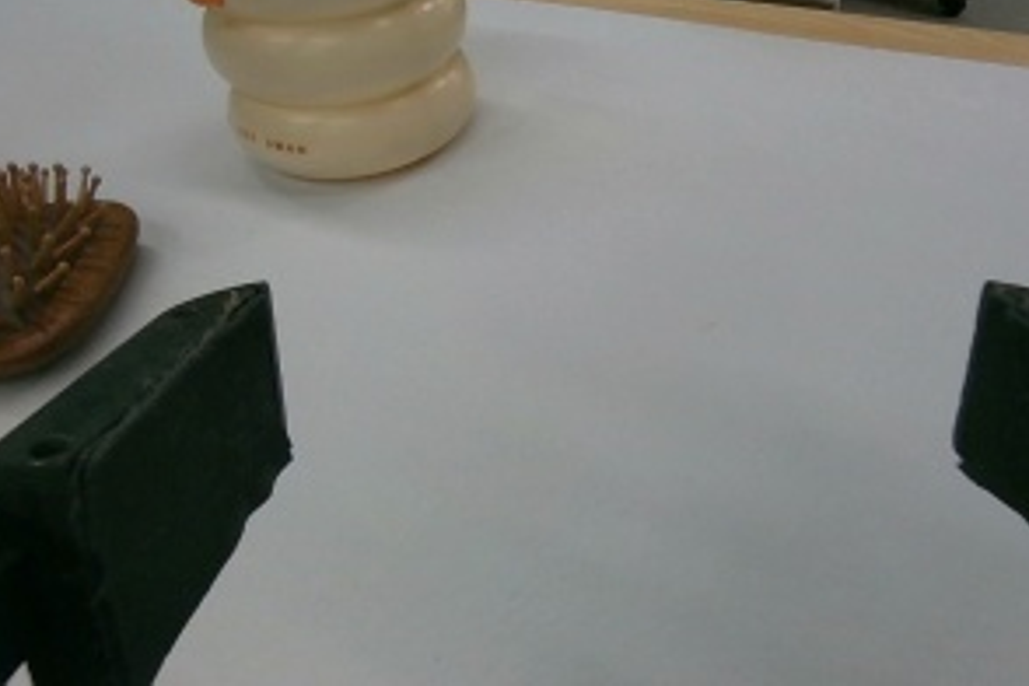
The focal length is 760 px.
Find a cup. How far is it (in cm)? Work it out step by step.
Position in the image: (327, 19)
Edge pixels: (203, 40), (462, 3)
Apparent size = sqrt((462 - 203)**2 + (40 - 3)**2) = 262 px
Real size ~ 9.6 cm
Distance from the camera = focal length * real size / apparent size = 760 * 9.6 / 262 = 27.8 cm
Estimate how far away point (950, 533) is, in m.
0.172
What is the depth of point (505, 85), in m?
0.365
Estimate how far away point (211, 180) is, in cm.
31.2
